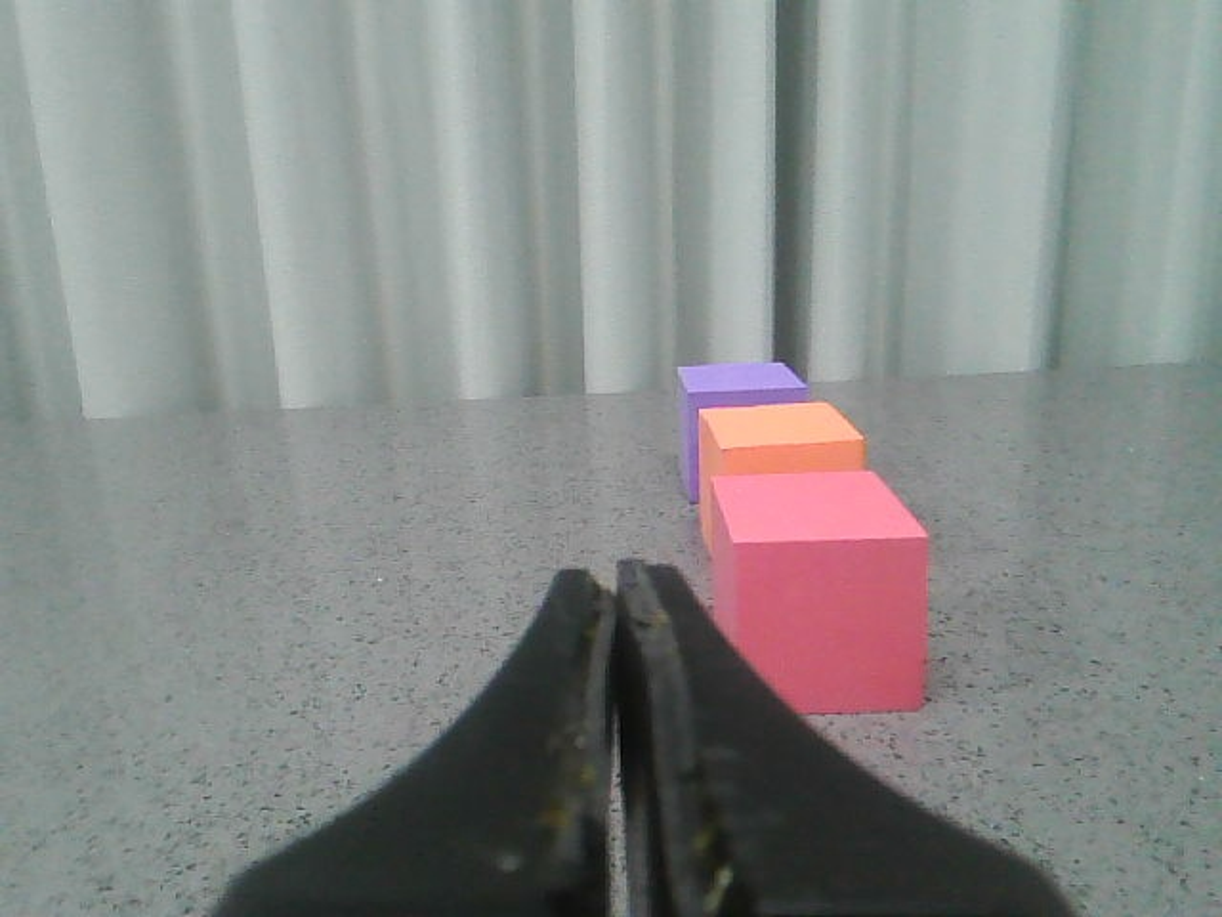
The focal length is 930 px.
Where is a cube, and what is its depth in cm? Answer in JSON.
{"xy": [821, 554], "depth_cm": 28.4}
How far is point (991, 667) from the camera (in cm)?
32.1
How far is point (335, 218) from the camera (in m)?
0.689
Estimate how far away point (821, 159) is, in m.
0.689
